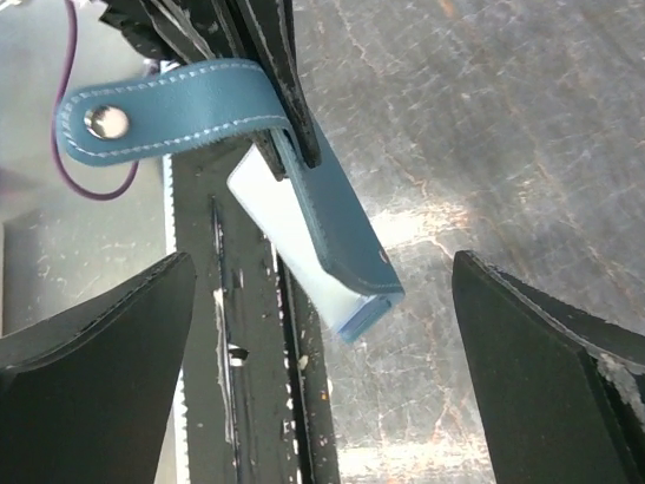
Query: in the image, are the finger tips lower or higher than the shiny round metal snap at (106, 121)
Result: lower
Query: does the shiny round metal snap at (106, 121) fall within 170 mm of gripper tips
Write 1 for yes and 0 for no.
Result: 1
